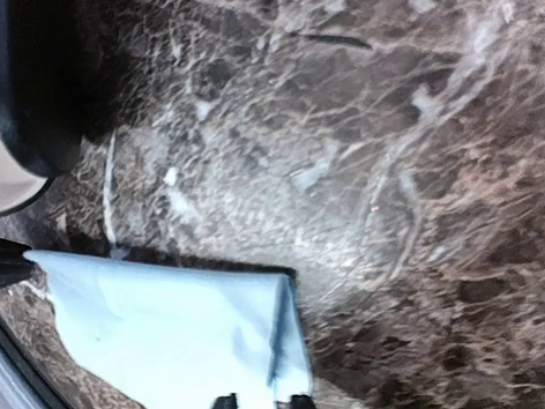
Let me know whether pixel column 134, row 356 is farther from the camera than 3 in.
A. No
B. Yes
B. Yes
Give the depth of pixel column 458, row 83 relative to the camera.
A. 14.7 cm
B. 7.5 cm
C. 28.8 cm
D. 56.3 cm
B. 7.5 cm
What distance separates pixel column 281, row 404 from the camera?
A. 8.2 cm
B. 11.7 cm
B. 11.7 cm
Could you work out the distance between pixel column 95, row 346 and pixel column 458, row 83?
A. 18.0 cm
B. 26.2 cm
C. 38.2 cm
A. 18.0 cm
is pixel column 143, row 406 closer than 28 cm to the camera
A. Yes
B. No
A. Yes
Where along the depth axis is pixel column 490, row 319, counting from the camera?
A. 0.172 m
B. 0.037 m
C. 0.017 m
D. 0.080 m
D. 0.080 m
